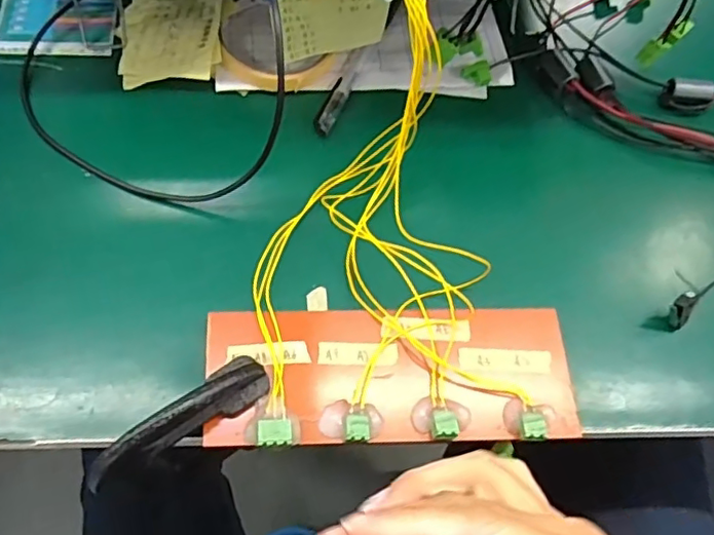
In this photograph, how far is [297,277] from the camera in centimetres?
36.2

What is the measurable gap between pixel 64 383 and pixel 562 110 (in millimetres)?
368

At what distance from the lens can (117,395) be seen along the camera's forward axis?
315 mm

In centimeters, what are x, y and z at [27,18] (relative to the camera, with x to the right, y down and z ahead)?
(-23.7, -17.8, 41.4)

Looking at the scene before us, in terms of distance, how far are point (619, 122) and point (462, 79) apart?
110mm

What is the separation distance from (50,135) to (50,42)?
76 millimetres

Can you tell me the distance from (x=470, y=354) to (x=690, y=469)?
0.282 metres

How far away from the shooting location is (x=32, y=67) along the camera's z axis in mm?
391

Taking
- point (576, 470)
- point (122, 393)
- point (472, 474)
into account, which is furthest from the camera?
point (576, 470)

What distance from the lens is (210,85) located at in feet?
1.320

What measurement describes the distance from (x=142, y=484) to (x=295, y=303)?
219 millimetres

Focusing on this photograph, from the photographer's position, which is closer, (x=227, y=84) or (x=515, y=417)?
(x=515, y=417)

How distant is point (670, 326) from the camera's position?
0.367 m

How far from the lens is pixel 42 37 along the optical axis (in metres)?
0.406

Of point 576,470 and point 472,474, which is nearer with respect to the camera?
point 472,474

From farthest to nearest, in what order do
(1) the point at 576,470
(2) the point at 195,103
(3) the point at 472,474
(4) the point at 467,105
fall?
(1) the point at 576,470 > (4) the point at 467,105 > (2) the point at 195,103 > (3) the point at 472,474

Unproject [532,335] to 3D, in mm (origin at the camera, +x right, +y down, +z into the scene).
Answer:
(99, 39, 351)

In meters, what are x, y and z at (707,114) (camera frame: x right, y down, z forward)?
(0.243, -0.107, 0.439)

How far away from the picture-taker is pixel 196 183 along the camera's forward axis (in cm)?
37.5

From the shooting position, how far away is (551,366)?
1.110 feet

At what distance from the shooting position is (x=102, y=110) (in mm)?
394

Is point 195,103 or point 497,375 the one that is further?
point 195,103

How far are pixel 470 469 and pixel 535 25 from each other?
341 millimetres
